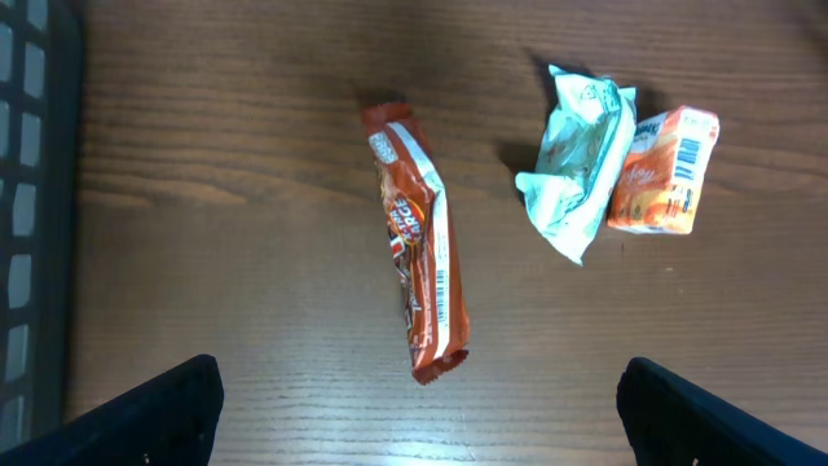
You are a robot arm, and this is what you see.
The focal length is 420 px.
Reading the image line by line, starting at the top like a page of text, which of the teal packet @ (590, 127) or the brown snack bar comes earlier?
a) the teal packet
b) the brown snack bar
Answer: a)
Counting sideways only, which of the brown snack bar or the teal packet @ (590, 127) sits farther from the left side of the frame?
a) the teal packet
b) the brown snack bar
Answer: a)
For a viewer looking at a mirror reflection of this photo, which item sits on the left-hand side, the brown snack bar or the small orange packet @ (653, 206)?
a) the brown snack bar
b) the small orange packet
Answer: b)
